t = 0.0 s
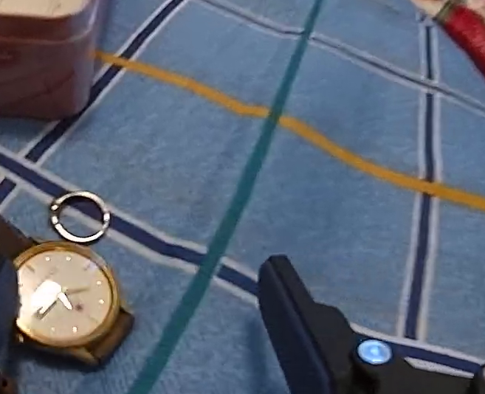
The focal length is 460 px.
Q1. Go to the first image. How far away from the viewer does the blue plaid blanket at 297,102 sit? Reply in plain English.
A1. Maybe 20.8 centimetres.

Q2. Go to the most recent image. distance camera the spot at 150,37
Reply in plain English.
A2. Approximately 21.6 centimetres.

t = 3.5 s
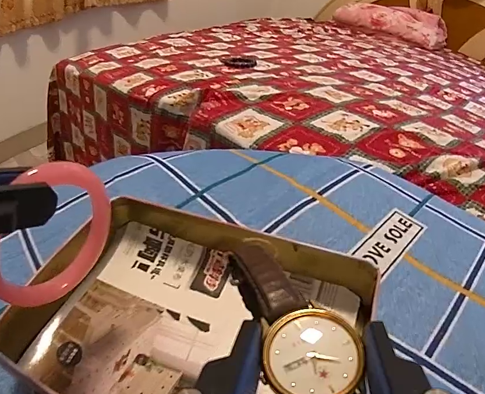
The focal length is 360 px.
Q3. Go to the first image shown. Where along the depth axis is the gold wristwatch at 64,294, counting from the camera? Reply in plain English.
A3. Roughly 12.1 centimetres from the viewpoint.

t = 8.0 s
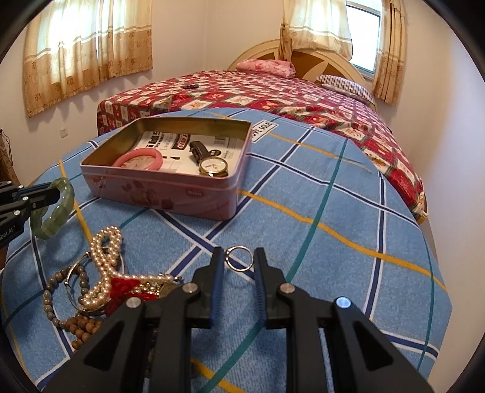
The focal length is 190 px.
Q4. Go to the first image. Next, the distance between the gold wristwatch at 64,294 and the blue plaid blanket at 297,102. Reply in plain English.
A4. 13.7 centimetres

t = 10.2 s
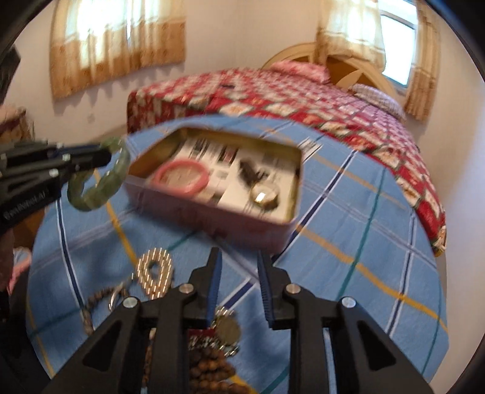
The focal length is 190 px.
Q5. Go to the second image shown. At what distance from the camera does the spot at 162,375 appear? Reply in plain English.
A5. Its depth is about 19.1 centimetres.

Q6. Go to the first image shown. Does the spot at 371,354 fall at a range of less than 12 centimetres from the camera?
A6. yep

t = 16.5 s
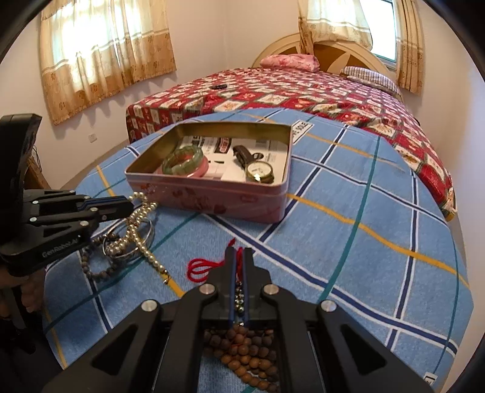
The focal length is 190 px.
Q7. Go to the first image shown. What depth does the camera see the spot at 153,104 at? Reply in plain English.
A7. It's roughly 18.7 centimetres from the lens.

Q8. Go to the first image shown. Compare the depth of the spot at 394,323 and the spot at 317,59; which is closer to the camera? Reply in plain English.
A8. Should be the spot at 394,323.

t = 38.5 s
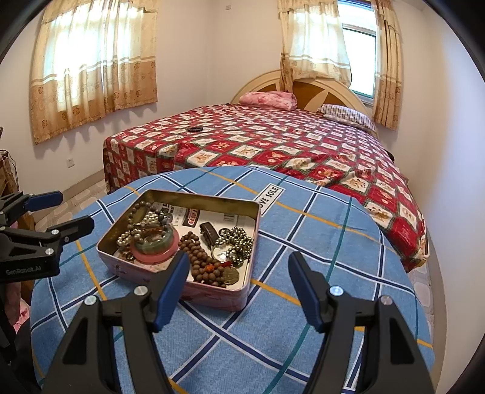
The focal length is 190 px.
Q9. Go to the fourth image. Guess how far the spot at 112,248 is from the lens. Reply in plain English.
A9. About 16.6 centimetres from the camera.

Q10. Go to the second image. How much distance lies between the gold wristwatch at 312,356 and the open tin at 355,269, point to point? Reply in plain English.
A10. Around 12.3 centimetres, point to point.

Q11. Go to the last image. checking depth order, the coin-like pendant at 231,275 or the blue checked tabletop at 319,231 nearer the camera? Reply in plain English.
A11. The coin-like pendant, it seems.

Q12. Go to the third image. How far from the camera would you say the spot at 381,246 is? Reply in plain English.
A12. Estimated at 14.6 centimetres.

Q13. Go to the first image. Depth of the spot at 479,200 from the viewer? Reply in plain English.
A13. About 19.5 centimetres from the camera.

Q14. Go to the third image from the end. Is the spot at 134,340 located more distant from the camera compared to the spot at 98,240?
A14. nope

